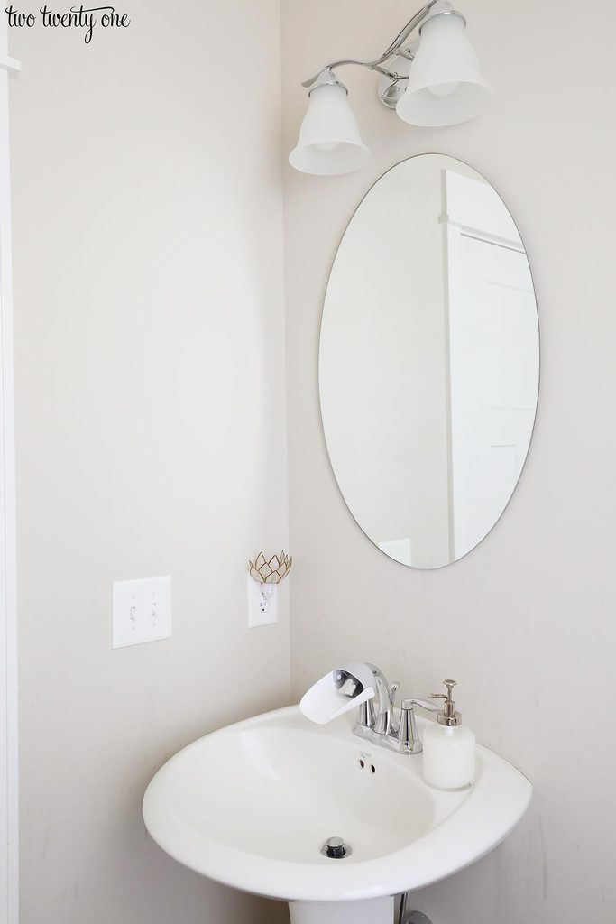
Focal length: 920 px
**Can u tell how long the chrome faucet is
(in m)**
Around 0.18 meters.

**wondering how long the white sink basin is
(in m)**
Around 0.59 meters.

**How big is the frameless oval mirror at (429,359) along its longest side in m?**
Around 0.70 meters.

